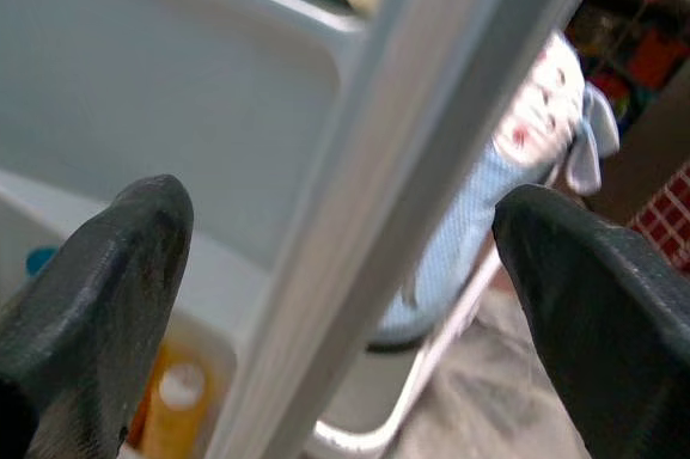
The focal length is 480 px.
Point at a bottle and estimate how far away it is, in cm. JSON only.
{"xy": [178, 402], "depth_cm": 41.1}
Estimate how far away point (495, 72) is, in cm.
20.6
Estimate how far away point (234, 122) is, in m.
0.281
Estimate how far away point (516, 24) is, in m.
0.194
